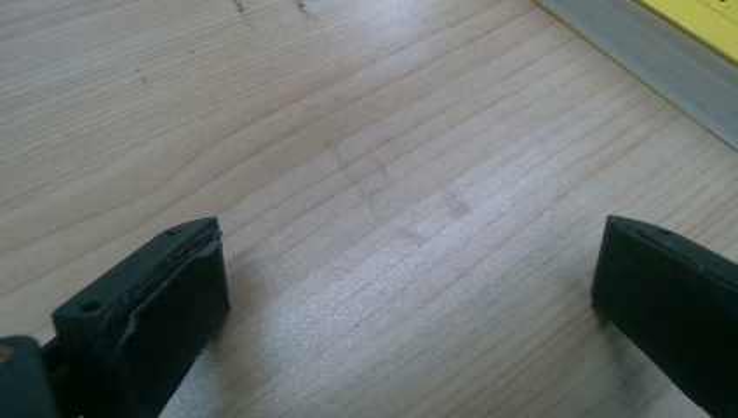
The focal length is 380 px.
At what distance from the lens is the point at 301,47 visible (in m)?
0.139

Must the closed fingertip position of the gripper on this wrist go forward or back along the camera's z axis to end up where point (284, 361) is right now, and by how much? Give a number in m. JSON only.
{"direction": "back", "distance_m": 0.019}

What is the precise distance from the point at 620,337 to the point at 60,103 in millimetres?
188

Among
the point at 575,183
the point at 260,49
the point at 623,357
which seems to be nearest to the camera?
the point at 623,357

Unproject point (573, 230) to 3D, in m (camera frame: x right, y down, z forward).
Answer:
(0.059, 0.006, 0.108)

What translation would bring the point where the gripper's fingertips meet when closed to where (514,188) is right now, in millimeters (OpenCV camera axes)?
(34, -14, 0)

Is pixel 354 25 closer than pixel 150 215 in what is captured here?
No

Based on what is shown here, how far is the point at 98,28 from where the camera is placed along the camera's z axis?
0.145 metres

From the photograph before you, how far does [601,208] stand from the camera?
11.1cm

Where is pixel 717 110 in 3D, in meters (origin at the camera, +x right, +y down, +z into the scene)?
(0.107, -0.030, 0.115)

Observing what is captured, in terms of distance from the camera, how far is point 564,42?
13.8 cm

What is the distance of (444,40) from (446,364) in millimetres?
111

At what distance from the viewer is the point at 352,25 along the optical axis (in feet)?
0.470

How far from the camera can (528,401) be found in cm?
9.0

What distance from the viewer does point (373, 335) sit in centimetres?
9.7

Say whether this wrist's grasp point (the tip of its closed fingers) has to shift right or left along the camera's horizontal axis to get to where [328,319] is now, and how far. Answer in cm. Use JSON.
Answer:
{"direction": "left", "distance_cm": 2.0}

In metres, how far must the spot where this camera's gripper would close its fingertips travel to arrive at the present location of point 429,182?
0.018

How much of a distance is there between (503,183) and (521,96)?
35 millimetres

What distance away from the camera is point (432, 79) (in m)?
0.131

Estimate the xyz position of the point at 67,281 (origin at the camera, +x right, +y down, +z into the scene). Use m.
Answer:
(-0.084, 0.020, 0.104)

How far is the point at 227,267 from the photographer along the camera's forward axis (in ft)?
0.345

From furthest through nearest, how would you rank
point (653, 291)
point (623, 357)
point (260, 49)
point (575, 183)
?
point (260, 49) → point (575, 183) → point (623, 357) → point (653, 291)

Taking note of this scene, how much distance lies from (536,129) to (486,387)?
80 millimetres

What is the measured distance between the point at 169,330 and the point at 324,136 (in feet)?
0.243

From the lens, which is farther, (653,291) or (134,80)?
(134,80)

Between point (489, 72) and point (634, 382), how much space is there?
0.334 feet

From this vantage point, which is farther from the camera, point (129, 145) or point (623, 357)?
point (129, 145)
